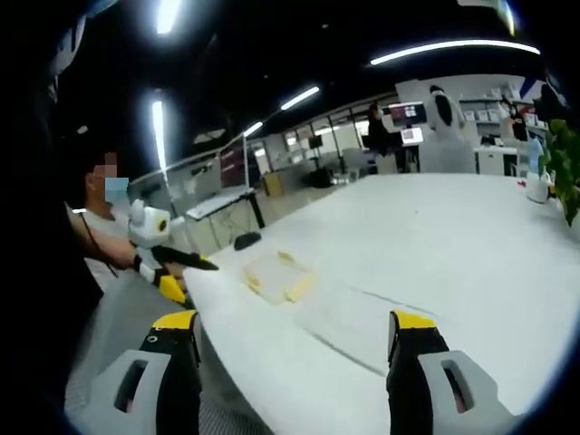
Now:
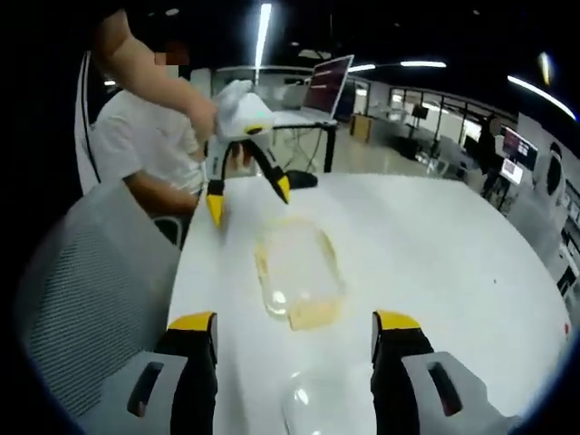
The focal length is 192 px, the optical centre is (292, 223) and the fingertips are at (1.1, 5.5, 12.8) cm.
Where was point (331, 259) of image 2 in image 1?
[292, 263]
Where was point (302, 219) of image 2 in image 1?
[264, 256]
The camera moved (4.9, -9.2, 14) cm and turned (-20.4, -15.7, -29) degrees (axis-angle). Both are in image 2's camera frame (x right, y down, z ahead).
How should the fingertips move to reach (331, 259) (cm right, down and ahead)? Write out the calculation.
Match in image 1: (292, 263)
Lens distortion: small
Without the rotation = (292, 263) rotated by (20.4, 15.7, 29) degrees = (341, 205)
Parallax in y = 205 - 259 = -54 px
Pixels from centre = 205 - 223 = -18 px
Depth = (focal length · move down - pixels from centre · move ahead) / parallax = (192 · (-9.2) - (-18) · 14) / (-54) = (-1766.4 - (-252)) / (-54) = -1514.4 / (-54) = 28.0 cm
Right of the camera = (x - centre x) · depth / focal length = (331 - 292) · 28.0 / 192 = 5.7 cm
Down from the camera = (y - centre y) · depth / focal length = (259 - 223) · 28.0 / 192 = 5.2 cm
Offset = (right, down, depth) - fingertips = (5.7, 5.2, 28.0) - (1.1, 5.5, 12.8) = (4.6, -0.3, 15.2) cm
Is that point where the fingertips would close? no
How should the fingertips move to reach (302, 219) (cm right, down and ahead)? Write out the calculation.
Match in image 1: (264, 256)
Lens distortion: small
Without the rotation = (264, 256) rotated by (20.4, 15.7, 29) degrees = (320, 185)
Parallax in y = 185 - 219 = -34 px
Pixels from centre = 185 - 223 = -38 px
Depth = (focal length · move down - pixels from centre · move ahead) / parallax = (192 · (-9.2) - (-38) · 14) / (-34) = (-1766.4 - (-532)) / (-34) = -1234.4 / (-34) = 36.3 cm
Right of the camera = (x - centre x) · depth / focal length = (302 - 292) · 36.3 / 192 = 1.9 cm
Down from the camera = (y - centre y) · depth / focal length = (219 - 223) · 36.3 / 192 = -0.8 cm
Offset = (right, down, depth) - fingertips = (1.9, -0.8, 36.3) - (1.1, 5.5, 12.8) = (0.8, -6.3, 23.5) cm
Is that point where the fingertips would close? no
